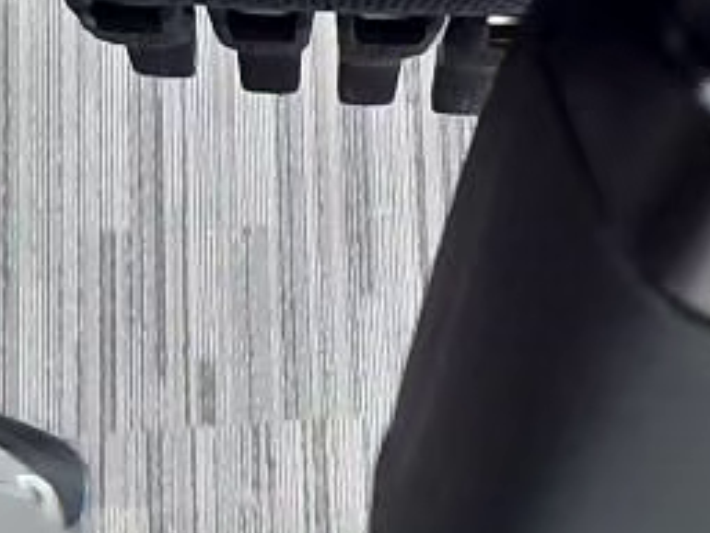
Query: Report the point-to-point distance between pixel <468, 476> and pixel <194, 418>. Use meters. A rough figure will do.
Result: 0.57
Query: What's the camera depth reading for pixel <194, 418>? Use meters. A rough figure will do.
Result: 0.60
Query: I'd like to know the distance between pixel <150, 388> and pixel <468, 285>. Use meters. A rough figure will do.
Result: 0.56
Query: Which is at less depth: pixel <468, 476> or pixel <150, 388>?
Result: pixel <468, 476>
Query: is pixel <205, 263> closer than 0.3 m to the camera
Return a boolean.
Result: false
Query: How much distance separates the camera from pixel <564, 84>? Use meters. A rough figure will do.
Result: 0.05
